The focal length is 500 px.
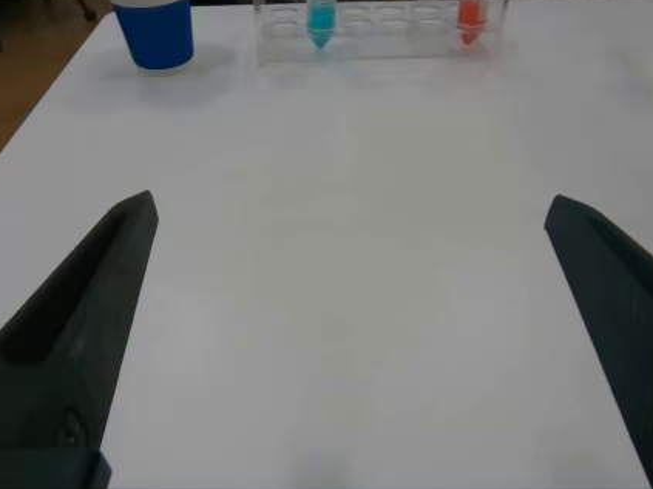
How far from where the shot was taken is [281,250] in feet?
1.023

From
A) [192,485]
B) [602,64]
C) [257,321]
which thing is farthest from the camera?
[602,64]

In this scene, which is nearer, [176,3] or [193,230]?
[193,230]

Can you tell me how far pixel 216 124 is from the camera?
16.25 inches

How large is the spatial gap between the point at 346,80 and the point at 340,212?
0.607 ft

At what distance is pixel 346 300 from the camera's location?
28.6 cm

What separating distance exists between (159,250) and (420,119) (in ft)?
0.783

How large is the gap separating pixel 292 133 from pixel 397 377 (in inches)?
8.94

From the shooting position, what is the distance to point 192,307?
0.280m

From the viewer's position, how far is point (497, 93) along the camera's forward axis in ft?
1.475

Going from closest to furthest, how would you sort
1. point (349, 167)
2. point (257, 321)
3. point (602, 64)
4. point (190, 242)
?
point (257, 321), point (190, 242), point (349, 167), point (602, 64)

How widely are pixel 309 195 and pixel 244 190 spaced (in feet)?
0.152

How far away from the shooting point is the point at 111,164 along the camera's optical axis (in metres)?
0.374

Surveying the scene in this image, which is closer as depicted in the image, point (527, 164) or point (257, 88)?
point (527, 164)

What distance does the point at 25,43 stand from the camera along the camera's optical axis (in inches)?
87.84

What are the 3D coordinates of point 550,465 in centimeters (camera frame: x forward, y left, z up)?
(22.3, -9.8, -9.7)

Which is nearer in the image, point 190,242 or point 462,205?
point 190,242

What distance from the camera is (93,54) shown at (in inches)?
19.86

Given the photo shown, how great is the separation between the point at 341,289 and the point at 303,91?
232mm

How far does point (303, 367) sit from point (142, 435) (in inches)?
3.21

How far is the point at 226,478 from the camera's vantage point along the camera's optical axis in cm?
21.7

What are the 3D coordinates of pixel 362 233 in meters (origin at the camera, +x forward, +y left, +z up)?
(0.322, -0.023, 0.007)

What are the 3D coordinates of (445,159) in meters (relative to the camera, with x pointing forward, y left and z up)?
(0.379, -0.090, 0.065)
